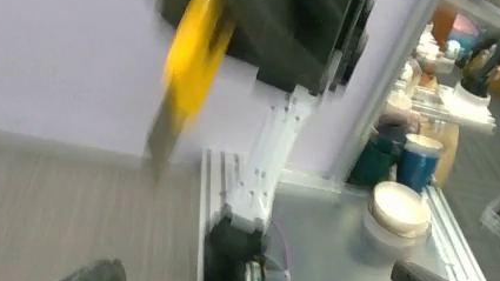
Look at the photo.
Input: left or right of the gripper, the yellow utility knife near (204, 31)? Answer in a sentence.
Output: Relative to the gripper, the yellow utility knife near (204, 31) is on the left.
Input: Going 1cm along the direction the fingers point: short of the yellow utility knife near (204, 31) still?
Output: Yep.
